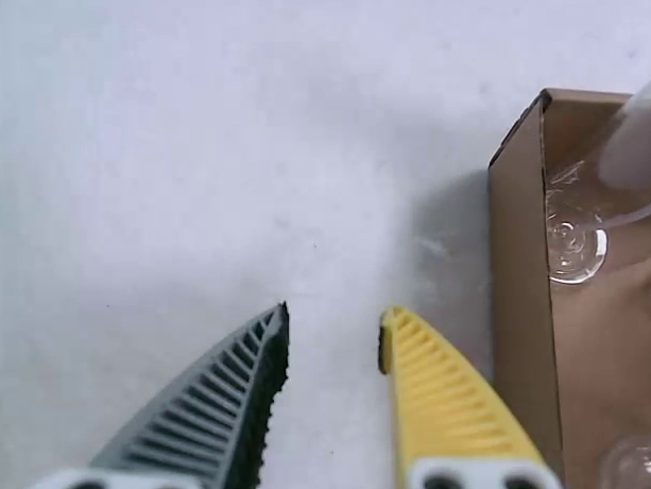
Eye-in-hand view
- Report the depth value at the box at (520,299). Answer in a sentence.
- It's roughly 15.7 centimeters from the lens.
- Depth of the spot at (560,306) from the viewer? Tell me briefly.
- Roughly 18.6 centimeters.
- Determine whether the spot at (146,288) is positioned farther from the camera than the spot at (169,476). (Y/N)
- Y.
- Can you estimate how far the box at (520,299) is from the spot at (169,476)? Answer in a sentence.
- My estimate is 12.3 centimeters.
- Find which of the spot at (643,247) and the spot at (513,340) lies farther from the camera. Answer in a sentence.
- I'd go with the spot at (643,247).
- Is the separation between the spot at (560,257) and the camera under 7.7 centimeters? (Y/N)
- N.
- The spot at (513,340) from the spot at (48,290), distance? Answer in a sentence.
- It's about 16.9 centimeters.
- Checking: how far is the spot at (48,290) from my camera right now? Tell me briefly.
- Looks like 18.0 centimeters.
